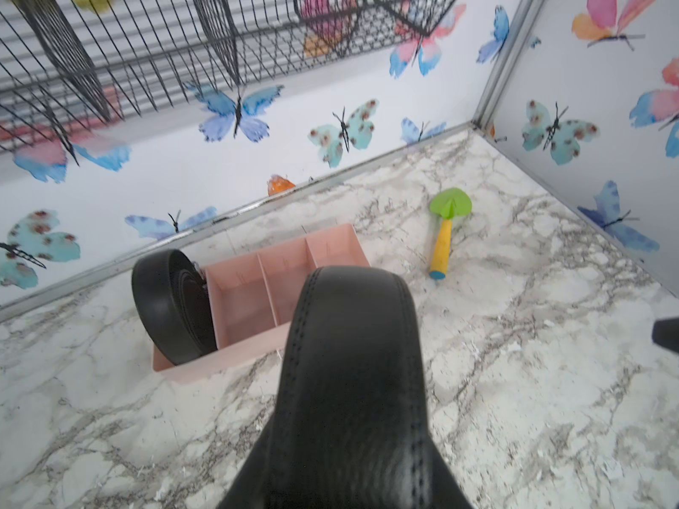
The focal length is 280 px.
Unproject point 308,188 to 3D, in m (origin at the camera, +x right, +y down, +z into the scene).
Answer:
(-0.062, -0.124, 0.574)

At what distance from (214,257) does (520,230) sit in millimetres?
550

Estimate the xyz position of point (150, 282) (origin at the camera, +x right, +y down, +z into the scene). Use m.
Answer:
(-0.188, 0.026, 0.279)

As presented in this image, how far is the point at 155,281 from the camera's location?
280 mm

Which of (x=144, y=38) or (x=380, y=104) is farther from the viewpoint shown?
(x=380, y=104)

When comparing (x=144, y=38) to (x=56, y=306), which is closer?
(x=144, y=38)

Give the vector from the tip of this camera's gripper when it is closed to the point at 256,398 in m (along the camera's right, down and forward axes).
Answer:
(-0.106, 0.124, 0.272)

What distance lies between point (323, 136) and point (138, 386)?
18.60 inches

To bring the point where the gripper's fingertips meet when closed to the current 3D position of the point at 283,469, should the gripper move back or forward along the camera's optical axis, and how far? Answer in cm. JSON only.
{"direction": "back", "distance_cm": 4.1}

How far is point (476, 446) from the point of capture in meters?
0.351

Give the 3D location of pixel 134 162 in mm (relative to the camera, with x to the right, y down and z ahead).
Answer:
(-296, -125, 409)

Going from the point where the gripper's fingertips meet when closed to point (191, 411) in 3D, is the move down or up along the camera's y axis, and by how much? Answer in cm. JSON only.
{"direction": "down", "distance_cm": 13.4}

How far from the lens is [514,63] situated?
635mm

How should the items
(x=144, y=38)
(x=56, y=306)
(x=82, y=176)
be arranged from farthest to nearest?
(x=56, y=306) → (x=82, y=176) → (x=144, y=38)

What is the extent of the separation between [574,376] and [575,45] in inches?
21.78

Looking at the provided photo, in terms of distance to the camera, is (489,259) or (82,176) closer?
(82,176)

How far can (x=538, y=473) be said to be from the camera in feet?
1.112

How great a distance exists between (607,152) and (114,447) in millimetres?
903

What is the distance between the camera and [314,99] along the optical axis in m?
0.487

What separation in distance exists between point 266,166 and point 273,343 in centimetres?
30.5

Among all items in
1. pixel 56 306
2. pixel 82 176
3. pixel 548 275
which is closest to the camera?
pixel 82 176

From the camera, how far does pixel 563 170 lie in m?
0.632

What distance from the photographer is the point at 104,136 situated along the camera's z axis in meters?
0.370

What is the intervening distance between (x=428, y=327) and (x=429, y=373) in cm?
6.3

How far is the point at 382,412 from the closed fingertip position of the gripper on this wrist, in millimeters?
45

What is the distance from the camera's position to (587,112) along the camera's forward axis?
56.1 cm

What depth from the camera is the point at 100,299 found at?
0.428 meters
